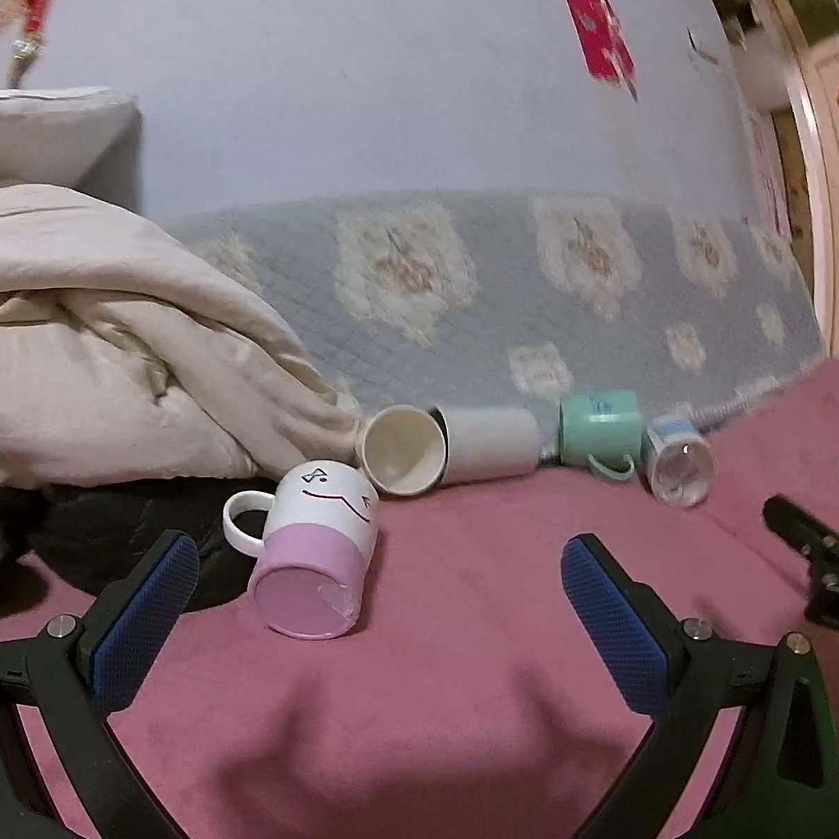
To help someone find the green mug @ (596,429), should I tell them to look left of the cream mug @ (404,450) in the image? no
A time-of-flight sensor at the camera times light round trips. Which gives the longer round trip: the pink-and-white face mug @ (316,559) or the white cup? the white cup
After a quarter turn clockwise, is the cream mug @ (404,450) above or below the green mug @ (596,429)? above
Suppose the robot spins its wrist half a turn around the camera's viewing axis. Would the white cup then appear left or right of the pink-and-white face mug @ (316,559)? left
Suppose the pink-and-white face mug @ (316,559) is moved to where the white cup now sits. Which way does it go in the image, left or right? right
